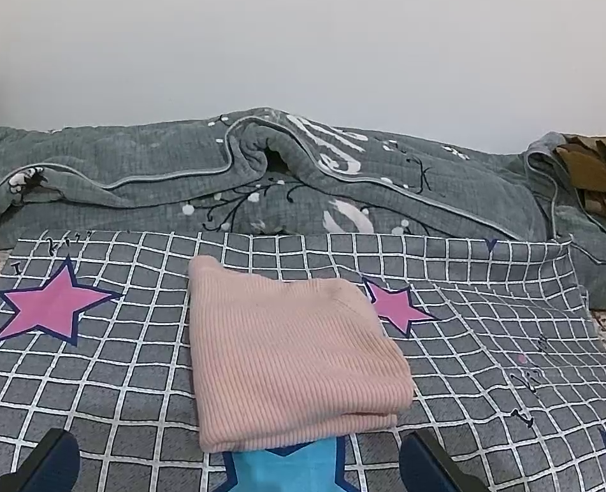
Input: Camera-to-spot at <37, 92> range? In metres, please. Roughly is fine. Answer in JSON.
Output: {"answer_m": 0.89}
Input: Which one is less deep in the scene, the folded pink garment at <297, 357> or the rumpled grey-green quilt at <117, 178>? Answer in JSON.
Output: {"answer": "folded pink garment"}
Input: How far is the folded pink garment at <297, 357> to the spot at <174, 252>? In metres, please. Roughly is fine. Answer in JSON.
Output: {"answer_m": 0.30}
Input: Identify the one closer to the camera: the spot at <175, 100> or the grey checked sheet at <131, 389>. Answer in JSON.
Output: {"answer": "grey checked sheet at <131, 389>"}
